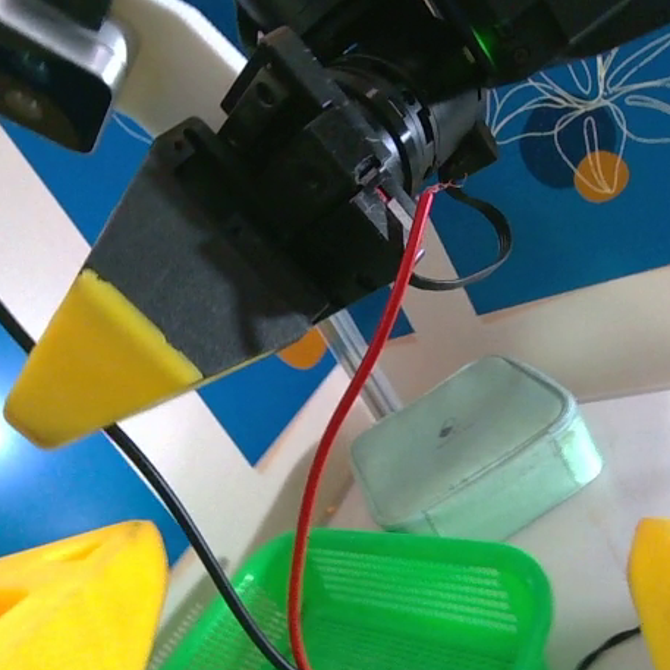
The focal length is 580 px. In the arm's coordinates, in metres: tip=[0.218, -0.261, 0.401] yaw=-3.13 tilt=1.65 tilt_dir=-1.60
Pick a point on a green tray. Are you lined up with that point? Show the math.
Green tray: at (532, 587)
Going straight down, the gripper lands: below the picture
Offset right in the picture ≈ -0.034 m
Offset up in the picture ≈ 0.271 m
Picture right, in the arm's axes = (cos(yaw), sin(yaw)) = (cos(-3.13), sin(-3.13)) = (-1.000, -0.012)
Picture up, in the arm's axes = (-sin(yaw), cos(yaw)) = (0.012, -1.000)
Move = offset right × picture right + offset up × picture up = -0.034 × (-1.000, -0.012) + 0.271 × (0.012, -1.000) = (0.037, -0.271) m
Goal = tip + move = (0.218, -0.261) + (0.037, -0.271) = (0.255, -0.532) m
Length of the move = √(0.037² + (-0.271)²) = 0.274 m
Lined up (within 0.02 m)? 0.274 ≥ 0.02, so no
